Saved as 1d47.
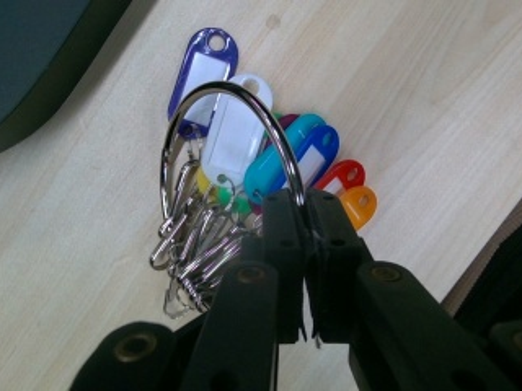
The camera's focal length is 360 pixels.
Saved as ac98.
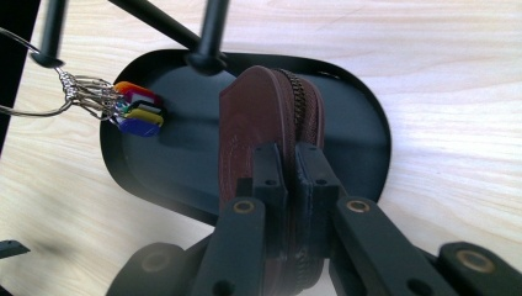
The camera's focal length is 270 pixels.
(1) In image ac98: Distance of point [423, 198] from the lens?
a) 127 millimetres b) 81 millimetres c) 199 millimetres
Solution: c
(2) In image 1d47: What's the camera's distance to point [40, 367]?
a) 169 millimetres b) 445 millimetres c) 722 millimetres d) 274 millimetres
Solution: a
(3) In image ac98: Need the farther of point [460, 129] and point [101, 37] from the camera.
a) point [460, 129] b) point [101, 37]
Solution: b
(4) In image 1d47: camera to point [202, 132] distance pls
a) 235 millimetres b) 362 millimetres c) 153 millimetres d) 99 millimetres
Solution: c
